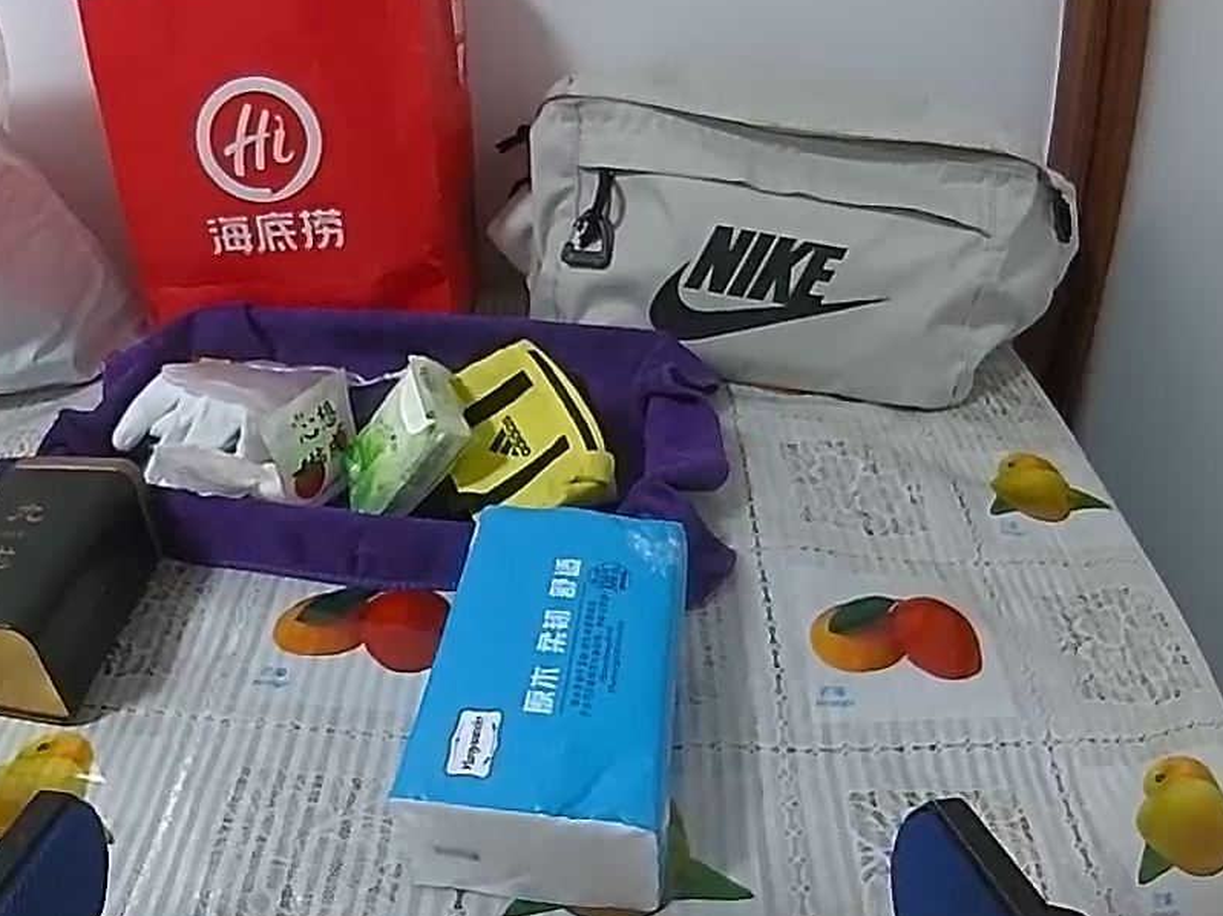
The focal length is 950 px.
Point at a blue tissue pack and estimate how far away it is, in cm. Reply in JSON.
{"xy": [560, 688], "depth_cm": 31.8}
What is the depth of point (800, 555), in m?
0.449
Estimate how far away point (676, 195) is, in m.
0.537
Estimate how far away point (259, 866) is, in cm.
33.1
